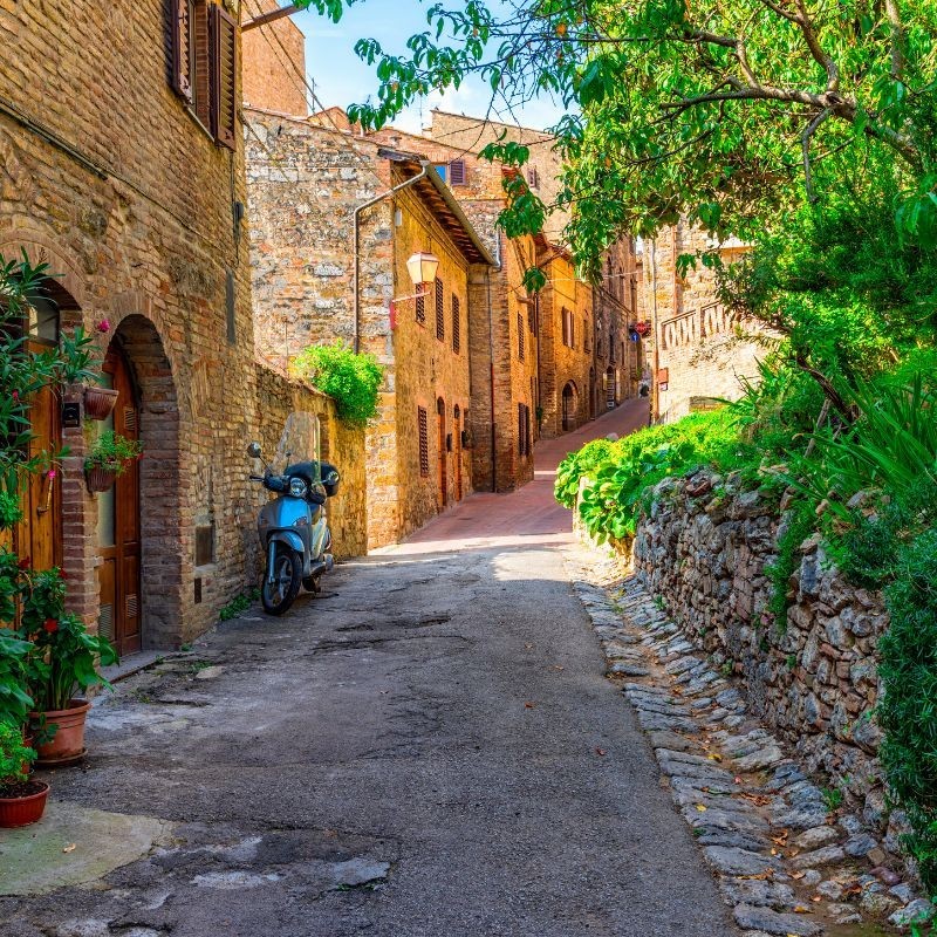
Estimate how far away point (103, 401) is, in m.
6.02
